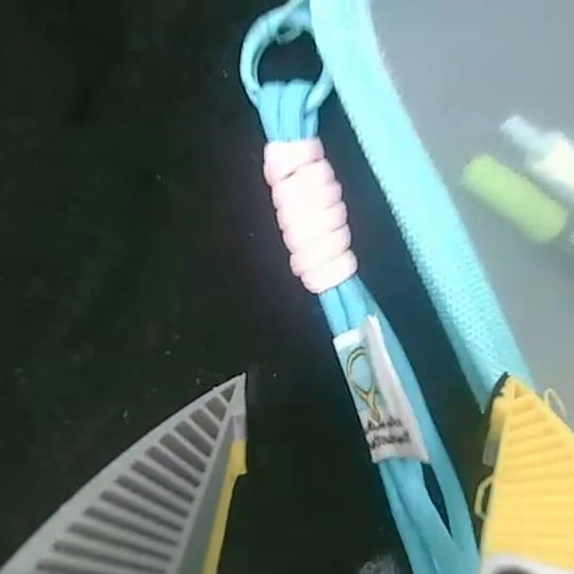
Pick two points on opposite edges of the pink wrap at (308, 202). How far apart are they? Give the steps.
Actual size: about 3.3 cm
Opposite edges: (292, 143), (332, 287)
Apparent size = sqrt((332 - 292)^2 + (287 - 143)^2) = 149 px
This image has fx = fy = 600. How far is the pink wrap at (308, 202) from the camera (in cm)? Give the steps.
Distance = focal length * actual size / apparent size = 600 * 3.3 / 149 = 13.3 cm
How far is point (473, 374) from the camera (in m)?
0.139
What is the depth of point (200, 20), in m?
0.142
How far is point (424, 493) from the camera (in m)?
0.135
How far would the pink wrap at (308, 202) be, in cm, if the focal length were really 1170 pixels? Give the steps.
Distance = focal length * actual size / apparent size = 1170 * 3.3 / 149 = 25.9 cm
